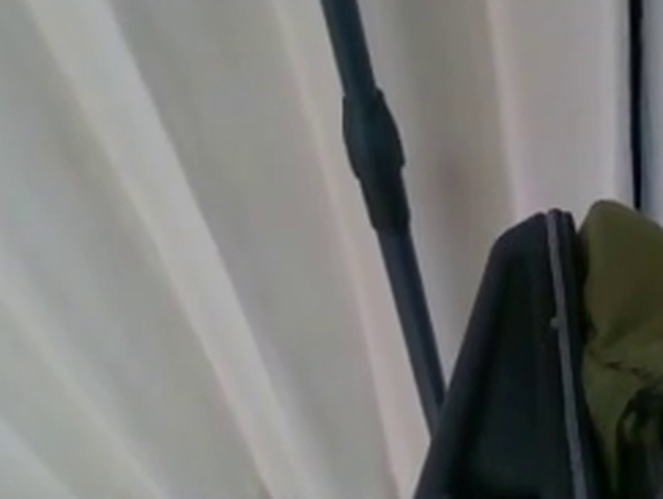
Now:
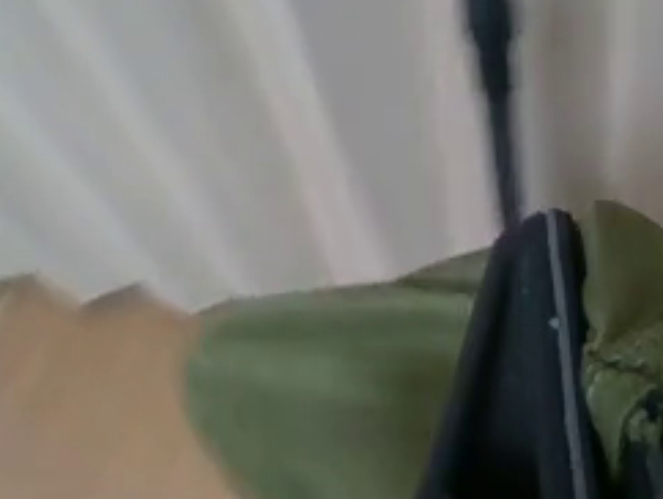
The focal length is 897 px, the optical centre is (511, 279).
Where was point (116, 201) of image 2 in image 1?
[28, 414]
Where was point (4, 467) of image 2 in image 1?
out of view
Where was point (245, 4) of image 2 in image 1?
[145, 193]
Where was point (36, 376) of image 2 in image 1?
out of view
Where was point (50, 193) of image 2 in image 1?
out of view
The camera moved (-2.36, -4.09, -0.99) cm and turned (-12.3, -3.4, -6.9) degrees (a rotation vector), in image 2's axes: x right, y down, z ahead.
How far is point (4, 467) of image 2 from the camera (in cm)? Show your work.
In image 1: out of view, so can't triangulate
Depth by eye ≈ 132.5 cm
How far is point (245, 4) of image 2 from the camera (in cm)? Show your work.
In image 1: (145, 193)
Lens distortion: small
Without the rotation = (145, 193) rotated by (12.3, 3.4, 6.9) degrees = (214, -46)
Shift in y = -46 - 4 = -50 px
Pixels from centre = -46 - 279 = -325 px
Depth = (focal length * move down - pixels from centre * move ahead) / shift = (897 * (-4.09) - (-325) * (-0.99)) / (-50) = (-3668.73 - 321.75) / (-50) = -3990.48 / (-50) = 79.8 cm
